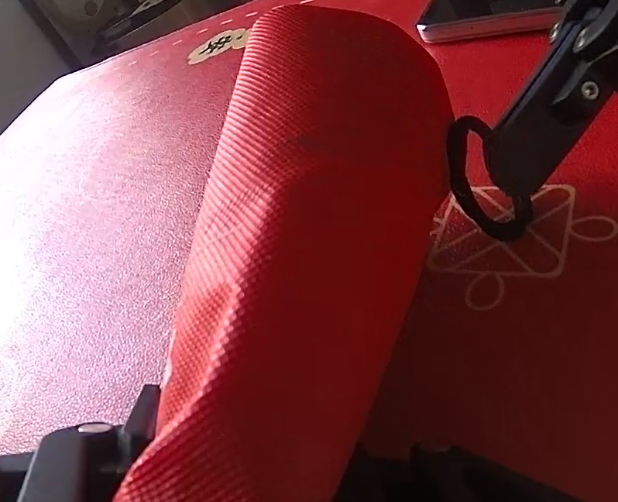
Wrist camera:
Prompt: How far off is point (45, 250) from whoever took this picture? No need to be exact. Don't use digits.
Response: thirteen inches

Prompt: If you measured straight from point (485, 106) to point (63, 483) with a ruler, what would you get? No need to be exact. Don't use digits.
Response: eight inches

Prompt: Check whether the distance from the camera to point (103, 346) is below 20 inches.
Response: yes

Prompt: What's farther from the viewpoint: point (485, 106) or point (546, 434)?
Response: point (485, 106)

